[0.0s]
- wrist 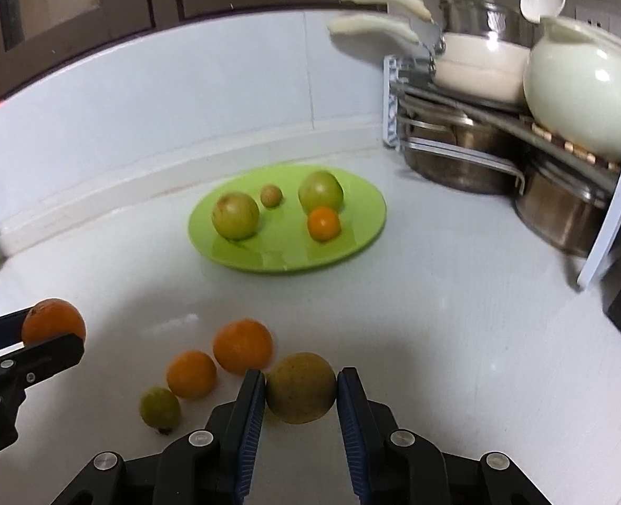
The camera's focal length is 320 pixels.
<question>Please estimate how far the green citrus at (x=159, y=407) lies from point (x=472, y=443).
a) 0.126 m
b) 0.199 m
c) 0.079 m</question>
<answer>b</answer>
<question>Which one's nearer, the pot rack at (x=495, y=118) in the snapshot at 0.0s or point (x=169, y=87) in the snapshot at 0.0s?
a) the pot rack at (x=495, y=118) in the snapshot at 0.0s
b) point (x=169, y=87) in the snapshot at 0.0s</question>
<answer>a</answer>
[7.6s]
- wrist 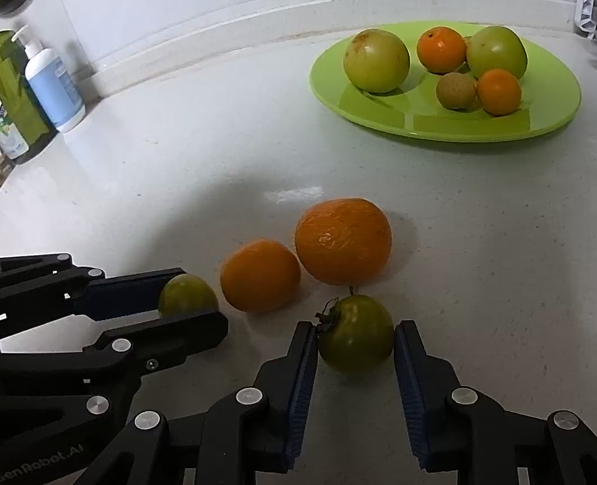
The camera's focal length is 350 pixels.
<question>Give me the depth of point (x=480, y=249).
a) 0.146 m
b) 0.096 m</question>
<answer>a</answer>
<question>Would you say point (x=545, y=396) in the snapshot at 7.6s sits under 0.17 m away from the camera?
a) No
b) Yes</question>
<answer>b</answer>
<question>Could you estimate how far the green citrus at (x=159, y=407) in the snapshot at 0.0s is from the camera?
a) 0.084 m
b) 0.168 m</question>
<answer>b</answer>
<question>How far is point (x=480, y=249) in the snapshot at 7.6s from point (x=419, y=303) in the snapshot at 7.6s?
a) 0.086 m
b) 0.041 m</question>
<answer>b</answer>
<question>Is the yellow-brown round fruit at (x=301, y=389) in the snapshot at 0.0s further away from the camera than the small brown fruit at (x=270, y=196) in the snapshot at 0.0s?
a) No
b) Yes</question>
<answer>a</answer>
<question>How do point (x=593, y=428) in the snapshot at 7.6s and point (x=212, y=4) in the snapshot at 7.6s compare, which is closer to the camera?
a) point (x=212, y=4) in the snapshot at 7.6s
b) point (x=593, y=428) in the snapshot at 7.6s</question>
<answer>b</answer>
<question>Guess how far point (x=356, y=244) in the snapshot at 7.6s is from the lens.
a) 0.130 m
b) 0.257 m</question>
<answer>a</answer>
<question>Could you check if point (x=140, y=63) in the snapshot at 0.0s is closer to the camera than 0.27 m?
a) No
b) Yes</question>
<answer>a</answer>
